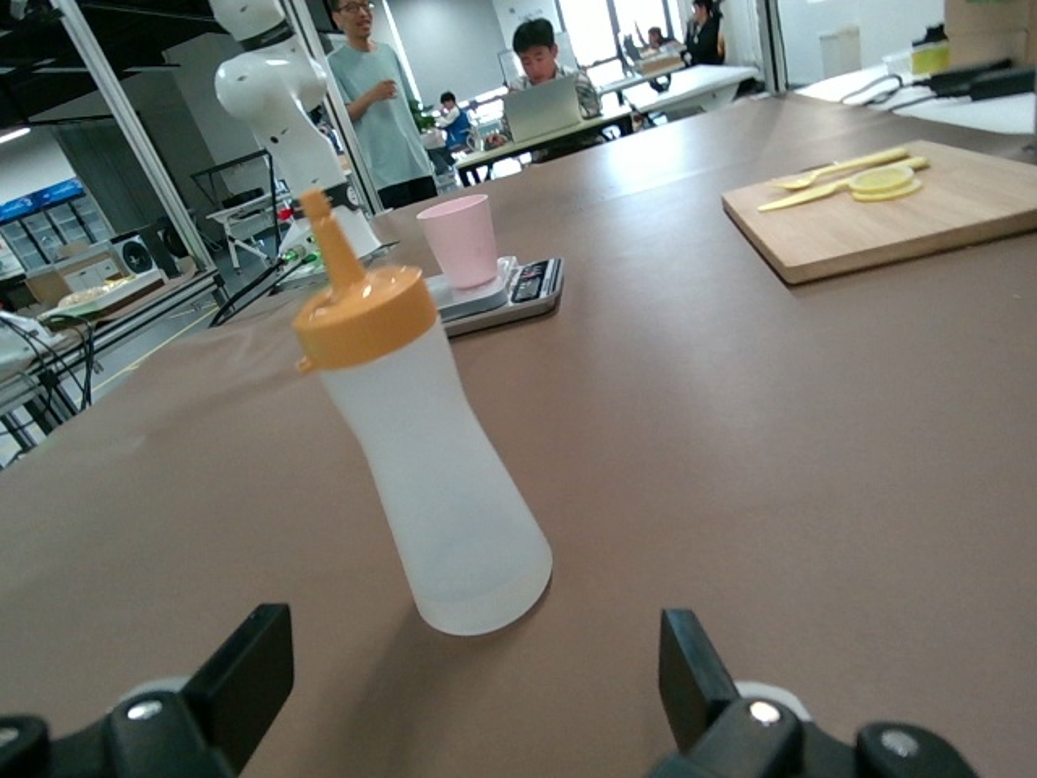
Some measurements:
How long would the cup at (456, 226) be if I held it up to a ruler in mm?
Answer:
It's 100 mm long.
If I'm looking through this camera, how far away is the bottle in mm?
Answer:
Looks like 273 mm.
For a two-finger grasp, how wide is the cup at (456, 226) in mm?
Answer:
Best guess: 66 mm.
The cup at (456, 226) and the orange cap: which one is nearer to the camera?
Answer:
Should be the orange cap.
